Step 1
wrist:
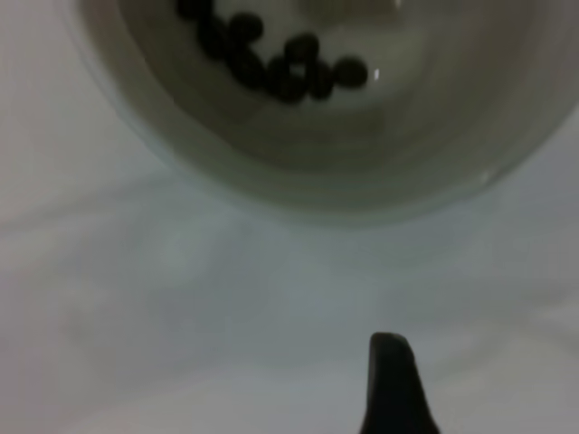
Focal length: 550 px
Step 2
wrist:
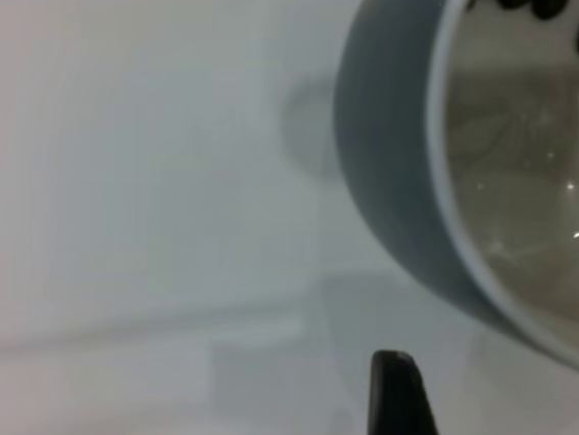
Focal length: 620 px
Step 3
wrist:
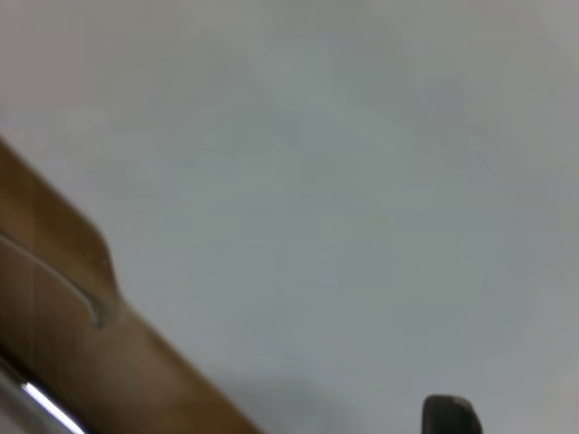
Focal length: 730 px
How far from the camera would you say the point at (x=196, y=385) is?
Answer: about 51.2 centimetres
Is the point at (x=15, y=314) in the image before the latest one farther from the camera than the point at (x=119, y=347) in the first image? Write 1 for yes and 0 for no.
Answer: 0
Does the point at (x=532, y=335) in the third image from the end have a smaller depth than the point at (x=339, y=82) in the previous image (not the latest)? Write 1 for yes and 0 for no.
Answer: 0
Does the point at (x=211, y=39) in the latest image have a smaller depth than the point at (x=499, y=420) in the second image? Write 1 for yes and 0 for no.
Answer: 0
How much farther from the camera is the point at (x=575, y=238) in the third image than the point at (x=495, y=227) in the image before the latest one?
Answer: 39.0 centimetres
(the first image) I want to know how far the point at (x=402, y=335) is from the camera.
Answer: about 22.1 centimetres
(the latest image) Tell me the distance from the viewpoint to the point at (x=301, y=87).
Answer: about 55.5 centimetres
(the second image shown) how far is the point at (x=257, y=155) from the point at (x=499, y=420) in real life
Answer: about 10.6 centimetres
